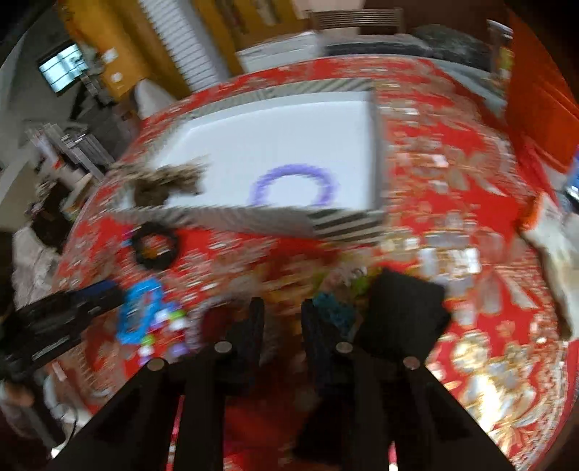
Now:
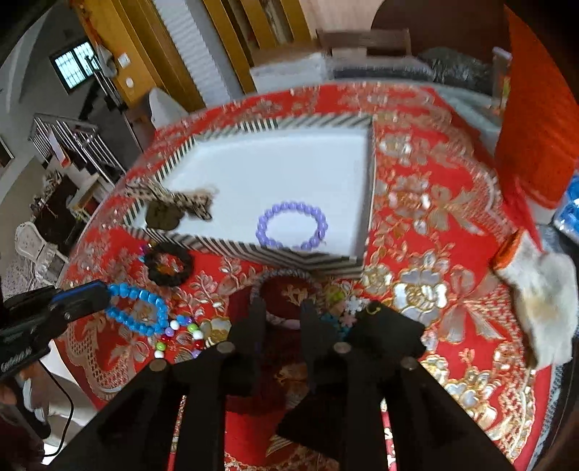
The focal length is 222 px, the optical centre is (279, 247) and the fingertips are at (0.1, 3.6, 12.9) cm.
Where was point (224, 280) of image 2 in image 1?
[217, 257]
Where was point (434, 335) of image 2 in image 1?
[470, 306]
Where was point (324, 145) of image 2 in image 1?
[322, 111]
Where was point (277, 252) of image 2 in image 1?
[278, 216]
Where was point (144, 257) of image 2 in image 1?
[131, 242]
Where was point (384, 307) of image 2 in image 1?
[409, 278]
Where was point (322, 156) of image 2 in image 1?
[321, 119]
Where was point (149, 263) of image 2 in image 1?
[135, 248]
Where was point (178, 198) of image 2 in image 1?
[166, 175]
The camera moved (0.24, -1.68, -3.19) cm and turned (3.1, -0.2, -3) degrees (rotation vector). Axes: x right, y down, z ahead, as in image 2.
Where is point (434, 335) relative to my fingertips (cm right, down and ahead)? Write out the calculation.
In image 1: (470, 306)
Lens distortion: too large to triangulate
Estimated depth: about 12.6 cm
Right of the camera: about 11.5 cm
Down from the camera: about 6.5 cm
From the fingertips = (right, down, depth) - fingertips = (11.5, 6.5, 12.6) - (0.1, 3.6, 12.9) = (11.4, 2.9, -0.3) cm
If I closed now, would that point be between the fingertips? no
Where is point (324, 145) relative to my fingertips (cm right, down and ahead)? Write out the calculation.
In image 1: (322, 111)
Lens distortion: too large to triangulate
Estimated depth: about 28.4 cm
Right of the camera: about 6.3 cm
Down from the camera: about -14.3 cm
From the fingertips = (right, down, depth) - fingertips = (6.3, -14.3, 28.4) - (0.1, 3.6, 12.9) = (6.2, -17.9, 15.5) cm
If I closed now, would that point be between the fingertips? no
